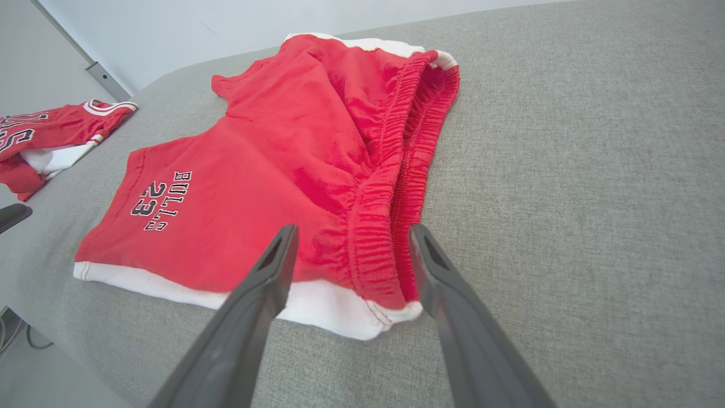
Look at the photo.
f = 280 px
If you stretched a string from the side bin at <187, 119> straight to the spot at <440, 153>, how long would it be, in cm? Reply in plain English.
This photo doesn't show any side bin.
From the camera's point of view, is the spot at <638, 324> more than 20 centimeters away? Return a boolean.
false
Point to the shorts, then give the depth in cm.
<272, 170>, 19.0 centimeters
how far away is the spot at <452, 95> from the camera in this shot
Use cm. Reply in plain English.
Judging by eye, the spot at <452, 95> is 19.8 centimeters from the camera.
